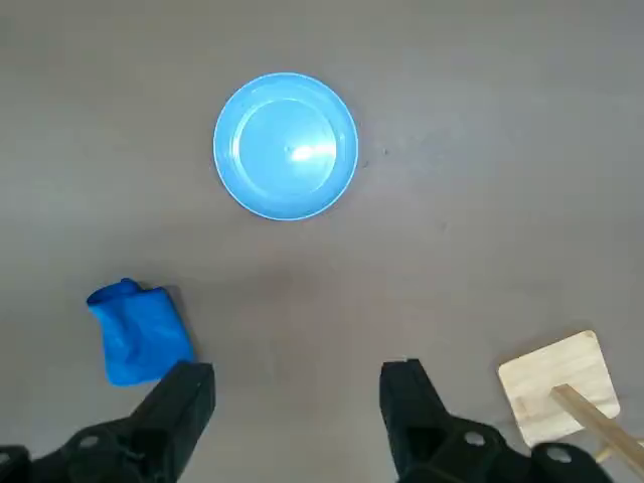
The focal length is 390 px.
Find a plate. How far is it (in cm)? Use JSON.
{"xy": [285, 140], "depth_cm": 54.3}
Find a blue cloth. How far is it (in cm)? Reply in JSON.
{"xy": [146, 339], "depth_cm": 57.1}
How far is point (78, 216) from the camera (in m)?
0.567
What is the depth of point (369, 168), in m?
0.558
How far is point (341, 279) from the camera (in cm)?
58.6
